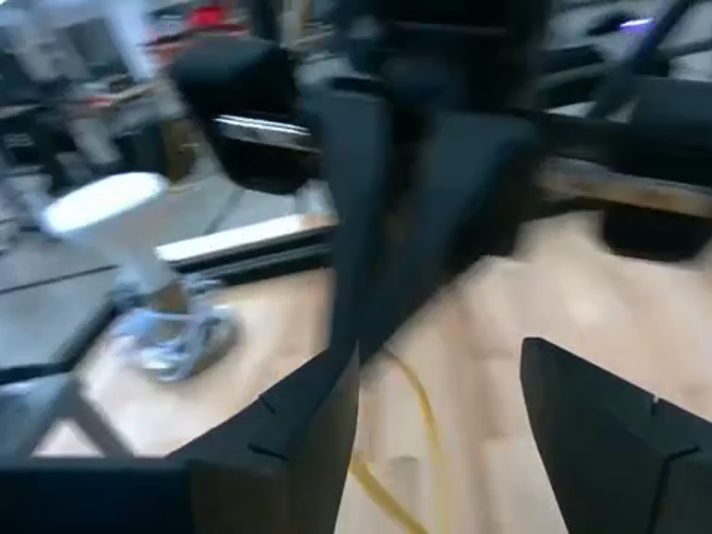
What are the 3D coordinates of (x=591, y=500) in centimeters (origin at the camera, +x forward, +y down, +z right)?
(7.3, 3.8, 3.8)

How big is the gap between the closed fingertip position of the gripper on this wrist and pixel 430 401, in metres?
0.25

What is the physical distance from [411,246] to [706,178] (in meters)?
0.09

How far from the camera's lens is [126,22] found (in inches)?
190.19

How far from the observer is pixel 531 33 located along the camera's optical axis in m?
0.15

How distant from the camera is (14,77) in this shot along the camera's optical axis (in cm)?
398.8

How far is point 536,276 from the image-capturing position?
43.5cm

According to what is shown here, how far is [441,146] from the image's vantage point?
5.35 inches

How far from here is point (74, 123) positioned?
14.182 ft

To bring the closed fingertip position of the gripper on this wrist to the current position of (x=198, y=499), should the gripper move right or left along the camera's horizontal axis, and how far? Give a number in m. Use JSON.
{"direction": "left", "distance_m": 0.032}

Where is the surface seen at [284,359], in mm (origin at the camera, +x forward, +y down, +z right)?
(441, 84, -64)

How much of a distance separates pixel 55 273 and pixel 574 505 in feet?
13.04

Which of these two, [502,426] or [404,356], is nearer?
[502,426]

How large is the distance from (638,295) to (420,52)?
0.32 m

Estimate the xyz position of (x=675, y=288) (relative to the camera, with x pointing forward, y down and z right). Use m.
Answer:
(0.365, 0.017, 0.259)

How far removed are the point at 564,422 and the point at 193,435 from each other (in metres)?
0.36

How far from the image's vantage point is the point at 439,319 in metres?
0.42

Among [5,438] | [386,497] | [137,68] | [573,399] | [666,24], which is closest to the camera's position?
[573,399]

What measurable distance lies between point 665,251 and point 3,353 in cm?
318.0

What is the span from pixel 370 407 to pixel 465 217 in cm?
25.7

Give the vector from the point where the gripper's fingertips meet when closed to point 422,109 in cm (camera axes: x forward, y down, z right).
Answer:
(4.7, -7.2, 0.2)

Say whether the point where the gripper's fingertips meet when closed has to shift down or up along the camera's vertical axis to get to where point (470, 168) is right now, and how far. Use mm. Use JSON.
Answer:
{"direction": "up", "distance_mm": 47}

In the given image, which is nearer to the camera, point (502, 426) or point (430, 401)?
point (502, 426)

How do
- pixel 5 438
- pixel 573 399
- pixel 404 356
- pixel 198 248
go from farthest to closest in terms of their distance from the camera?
pixel 198 248 → pixel 404 356 → pixel 5 438 → pixel 573 399

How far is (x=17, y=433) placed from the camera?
0.723 feet

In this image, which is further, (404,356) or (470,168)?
(404,356)

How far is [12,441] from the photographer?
21.6 centimetres
